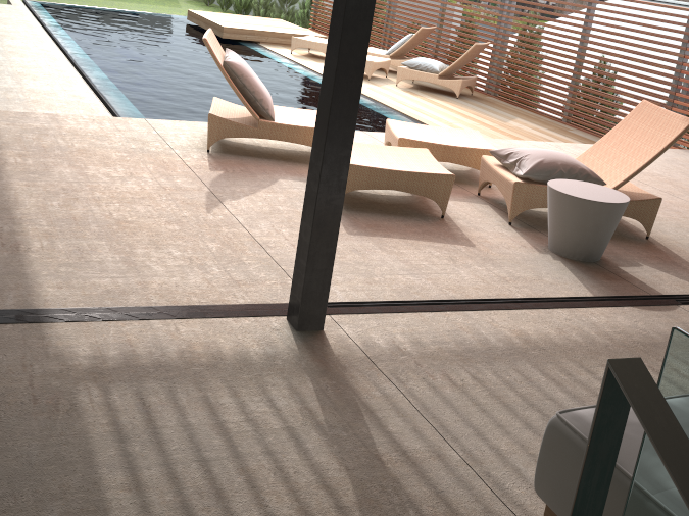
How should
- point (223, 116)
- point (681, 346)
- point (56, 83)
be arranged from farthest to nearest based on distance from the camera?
1. point (56, 83)
2. point (223, 116)
3. point (681, 346)

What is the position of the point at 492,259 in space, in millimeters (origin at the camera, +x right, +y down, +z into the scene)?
(833, 4, 5183)

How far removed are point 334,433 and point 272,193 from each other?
2897 millimetres

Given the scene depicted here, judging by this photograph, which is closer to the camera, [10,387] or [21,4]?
[10,387]

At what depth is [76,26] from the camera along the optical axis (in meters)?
14.6

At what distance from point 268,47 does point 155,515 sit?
1377 centimetres

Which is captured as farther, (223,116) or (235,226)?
(223,116)

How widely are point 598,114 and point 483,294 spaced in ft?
25.1

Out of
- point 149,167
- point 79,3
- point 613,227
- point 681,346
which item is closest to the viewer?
point 681,346

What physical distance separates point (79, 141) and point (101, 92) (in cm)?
356

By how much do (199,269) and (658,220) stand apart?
3.77 metres

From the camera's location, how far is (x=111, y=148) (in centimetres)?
621

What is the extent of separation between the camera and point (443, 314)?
423 centimetres

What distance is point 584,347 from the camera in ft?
13.6

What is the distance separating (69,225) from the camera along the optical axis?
15.1ft

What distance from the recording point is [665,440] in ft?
4.75

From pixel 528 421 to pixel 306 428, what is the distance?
2.79 ft

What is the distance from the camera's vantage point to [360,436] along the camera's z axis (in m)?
3.09

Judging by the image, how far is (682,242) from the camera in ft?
20.3

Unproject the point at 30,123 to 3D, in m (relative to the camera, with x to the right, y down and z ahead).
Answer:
(-2.33, -0.99, 6.52)

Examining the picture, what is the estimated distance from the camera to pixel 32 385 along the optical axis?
3.03 m

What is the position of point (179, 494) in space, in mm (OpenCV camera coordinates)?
(-474, 673, 2624)
